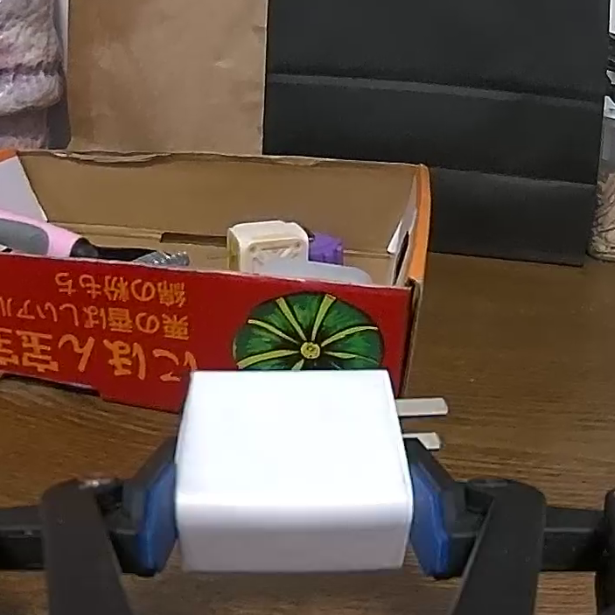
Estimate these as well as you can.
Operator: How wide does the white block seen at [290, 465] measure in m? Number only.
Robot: 0.045
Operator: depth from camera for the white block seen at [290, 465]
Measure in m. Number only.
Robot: 0.124
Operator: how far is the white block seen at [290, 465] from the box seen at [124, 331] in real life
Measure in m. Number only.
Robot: 0.157
